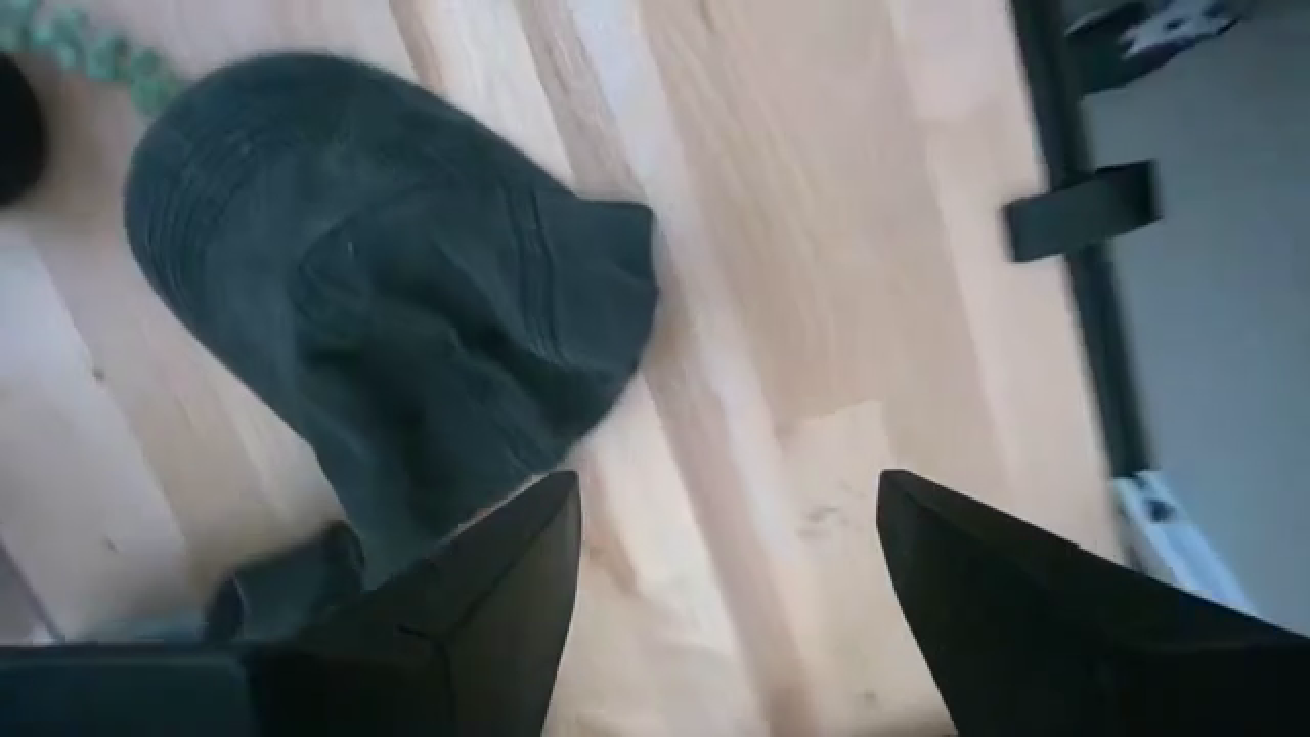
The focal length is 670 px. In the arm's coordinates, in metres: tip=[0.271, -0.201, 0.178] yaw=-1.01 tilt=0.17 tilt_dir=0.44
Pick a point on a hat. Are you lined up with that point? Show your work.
Hat: at (402, 283)
Spot straight below the gripper: (677, 344)
Error right in the image ~ -0.101 m
Error up in the image ~ 0.029 m
Image right, in the arm's axes = (cos(yaw), sin(yaw)) = (cos(-1.01), sin(-1.01)) = (0.532, -0.847)
Image up, in the arm's axes = (-sin(yaw), cos(yaw)) = (0.847, 0.532)
Move = error right * image right + error up * image up = -0.101 * (0.532, -0.847) + 0.029 * (0.847, 0.532) = (-0.029, 0.101) m
New position = tip + move = (0.271, -0.201) + (-0.029, 0.101) = (0.242, -0.100) m
Length of the move = sqrt((-0.029)**2 + 0.101**2) = 0.105 m
Lined up (within 0.02 m)? 0.105 >= 0.02, so no
